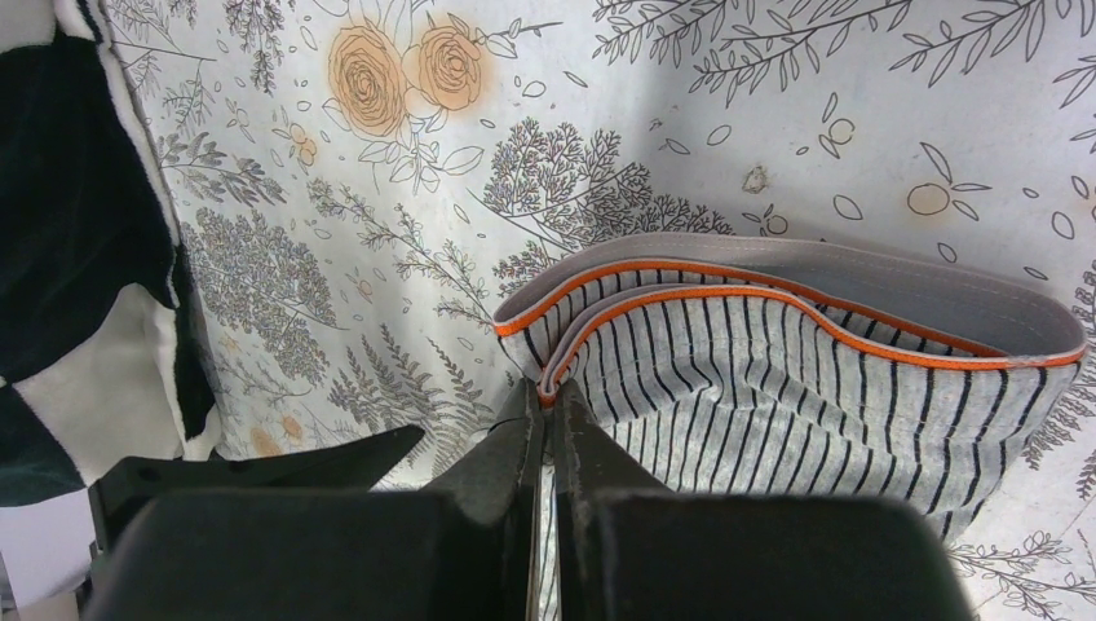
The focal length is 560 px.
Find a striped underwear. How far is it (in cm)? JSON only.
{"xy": [789, 368], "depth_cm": 15.5}
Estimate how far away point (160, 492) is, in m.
0.204
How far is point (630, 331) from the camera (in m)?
0.158
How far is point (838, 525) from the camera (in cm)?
3.3
